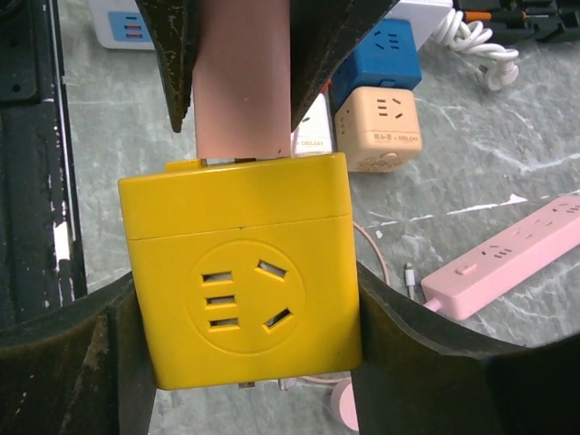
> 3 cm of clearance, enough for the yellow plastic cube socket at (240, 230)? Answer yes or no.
no
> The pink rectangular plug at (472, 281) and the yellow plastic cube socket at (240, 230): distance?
29.5 cm
